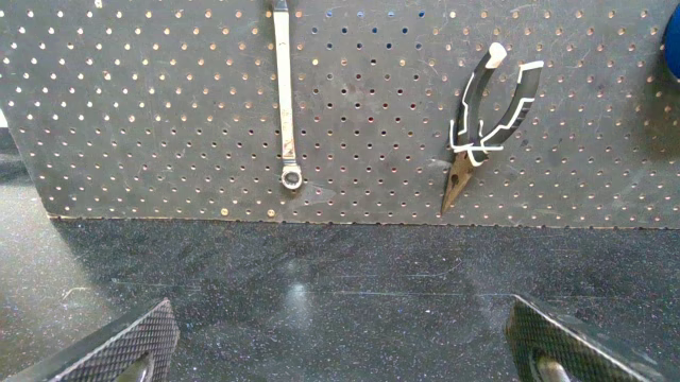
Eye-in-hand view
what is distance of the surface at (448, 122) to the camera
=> 32.9 cm
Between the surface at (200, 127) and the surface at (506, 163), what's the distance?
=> 30.9 cm
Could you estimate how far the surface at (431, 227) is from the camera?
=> 37.9 cm
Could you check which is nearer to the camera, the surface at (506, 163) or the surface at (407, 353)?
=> the surface at (407, 353)
